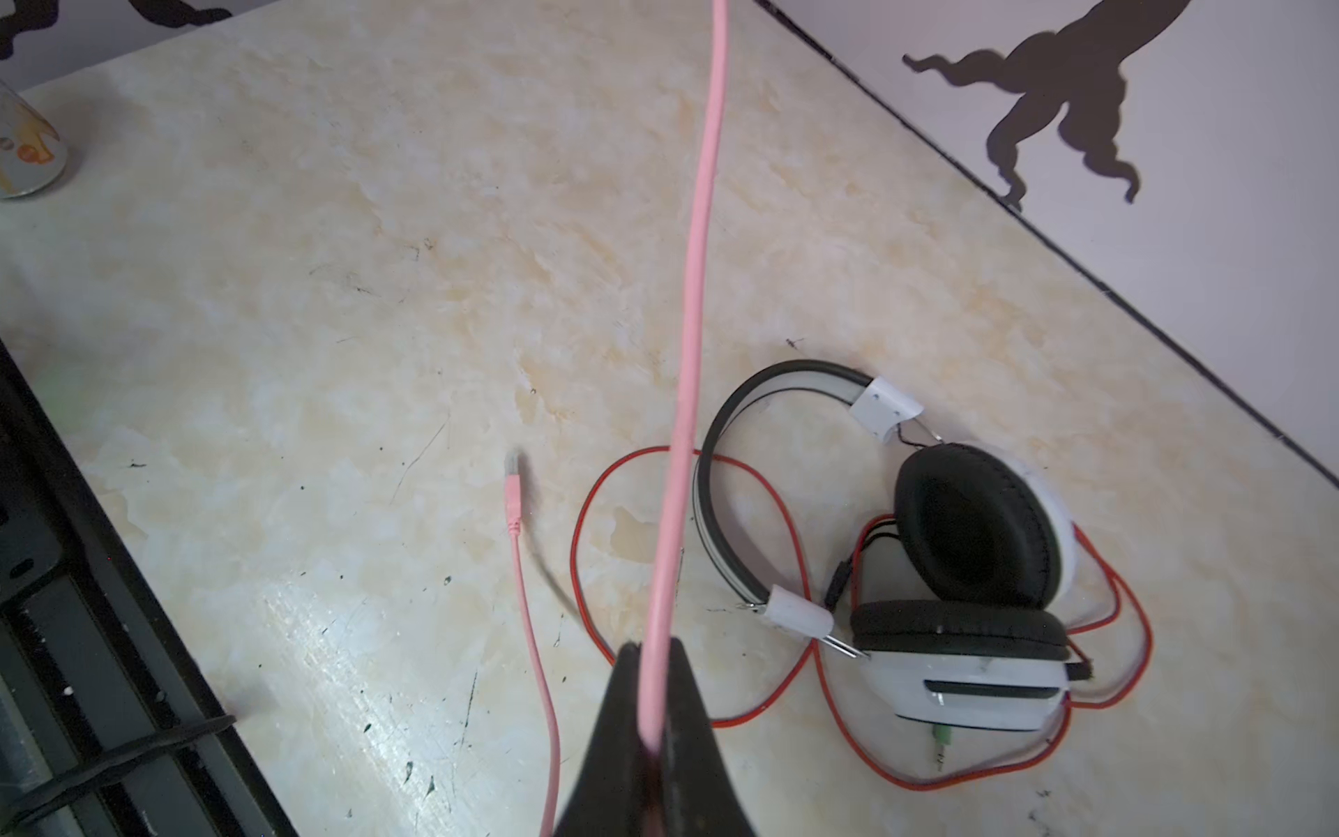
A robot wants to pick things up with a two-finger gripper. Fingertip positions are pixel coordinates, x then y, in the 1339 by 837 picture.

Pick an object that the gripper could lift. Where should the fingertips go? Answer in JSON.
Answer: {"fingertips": [[932, 578], [964, 751]]}

